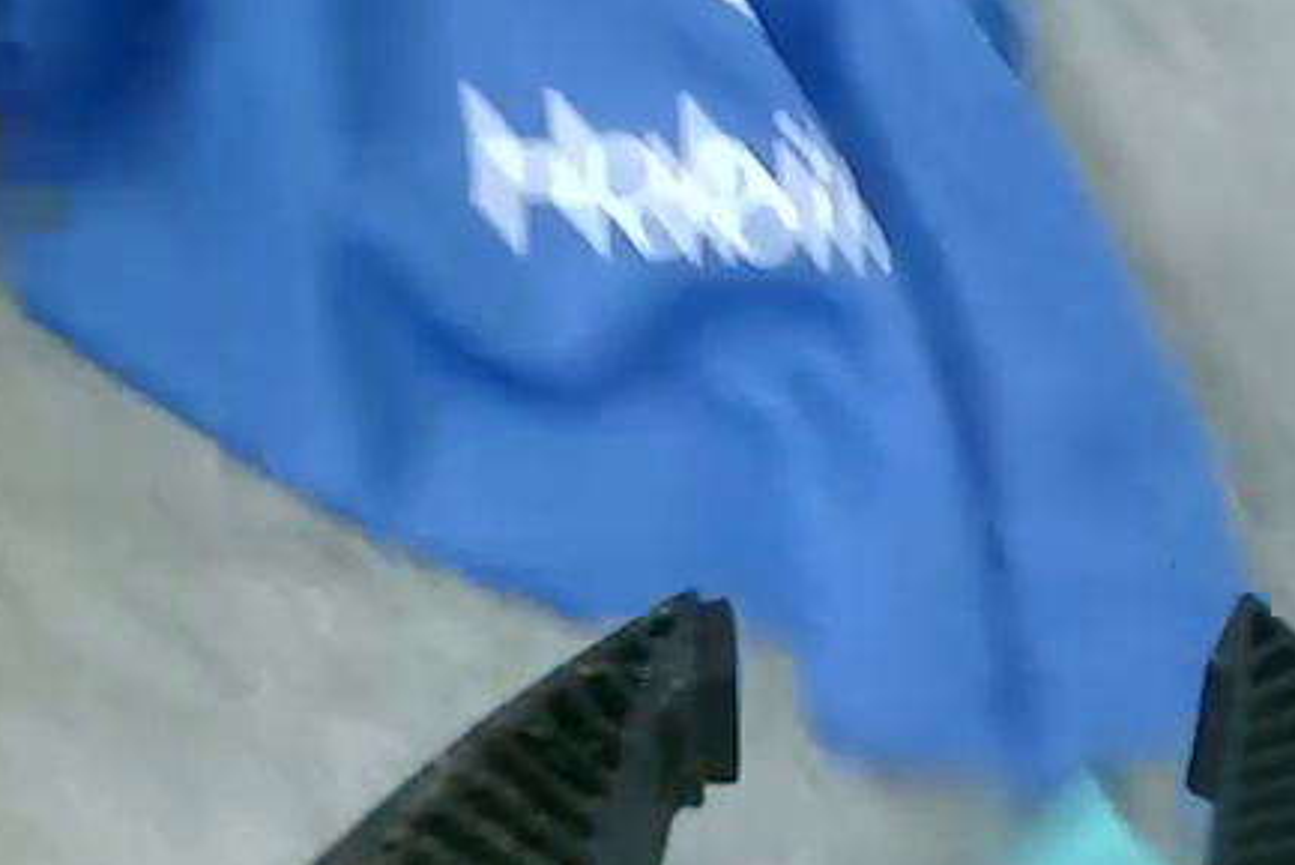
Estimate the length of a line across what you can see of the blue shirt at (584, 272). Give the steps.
Actual span ≈ 20.2 cm
Opposite edges: (13, 272), (1123, 272)
Apparent span = 1123 - 13 = 1110 px
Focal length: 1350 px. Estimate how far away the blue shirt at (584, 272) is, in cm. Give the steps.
Depth = focal length × actual span / apparent span = 1350 × 20.2 / 1110 = 24.6 cm
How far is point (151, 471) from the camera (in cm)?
25.0
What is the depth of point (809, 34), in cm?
25.1
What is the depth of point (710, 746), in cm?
12.8
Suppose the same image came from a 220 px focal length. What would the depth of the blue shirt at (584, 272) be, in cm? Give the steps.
Depth = focal length × actual span / apparent span = 220 × 20.2 / 1110 = 4.0 cm
